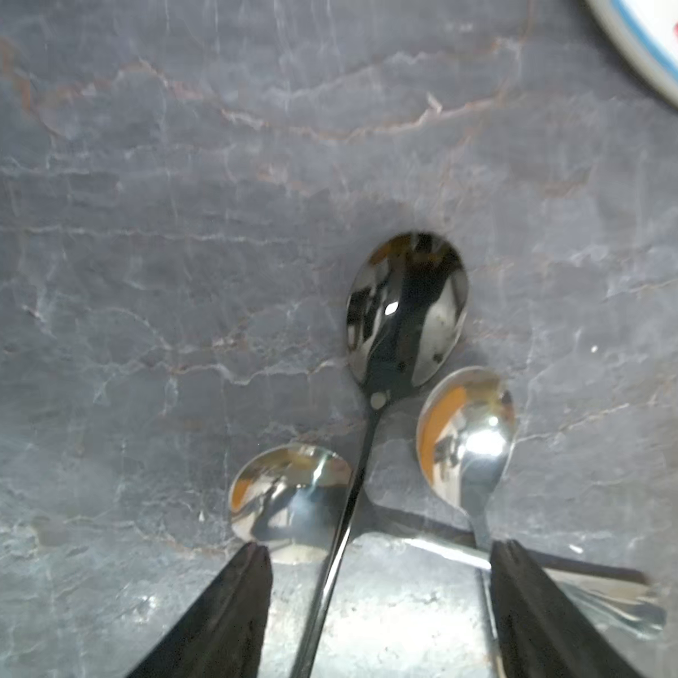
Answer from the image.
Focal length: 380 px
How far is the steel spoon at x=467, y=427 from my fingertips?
4.6 cm
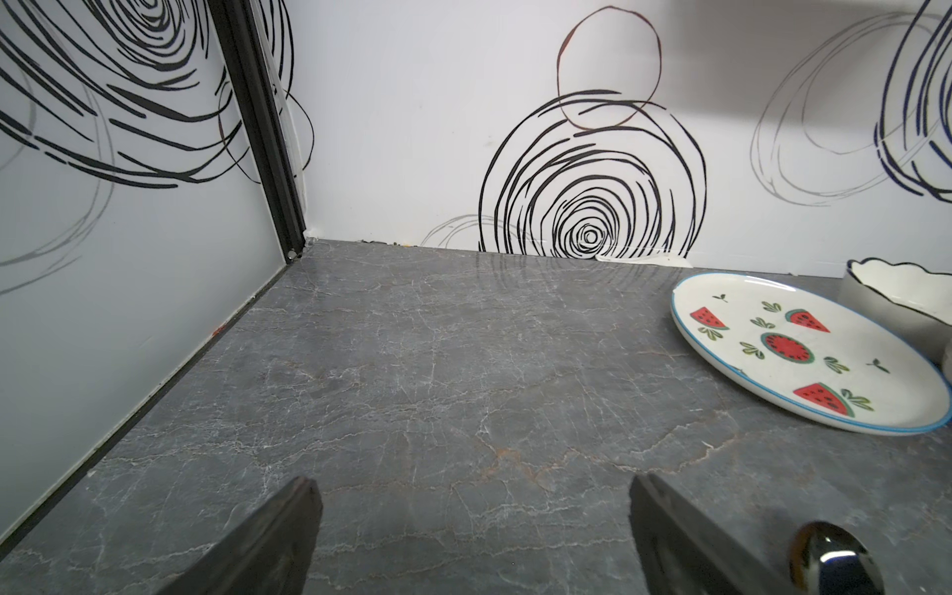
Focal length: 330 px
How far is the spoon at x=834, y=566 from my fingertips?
21.3 cm
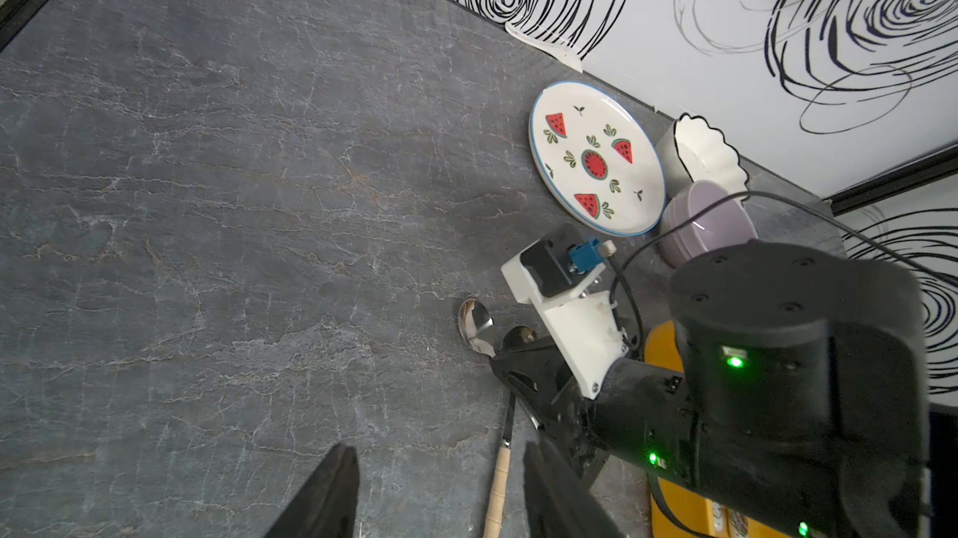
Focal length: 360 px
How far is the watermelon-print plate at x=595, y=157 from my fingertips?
44.2 cm
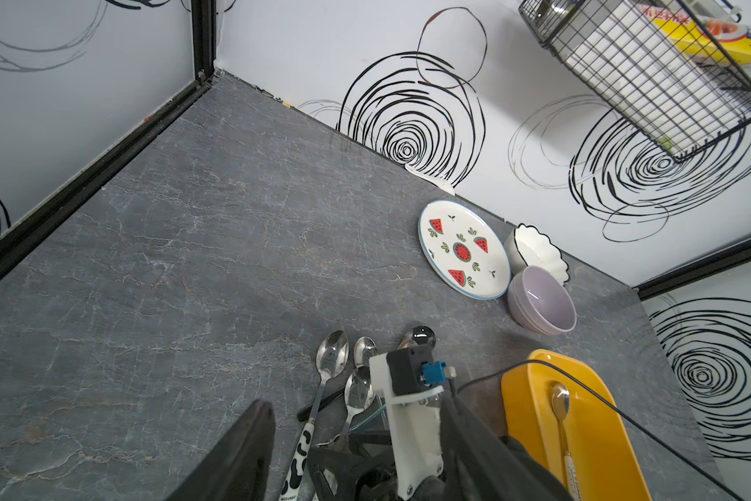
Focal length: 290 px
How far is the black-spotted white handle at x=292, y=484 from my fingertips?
25.3 cm
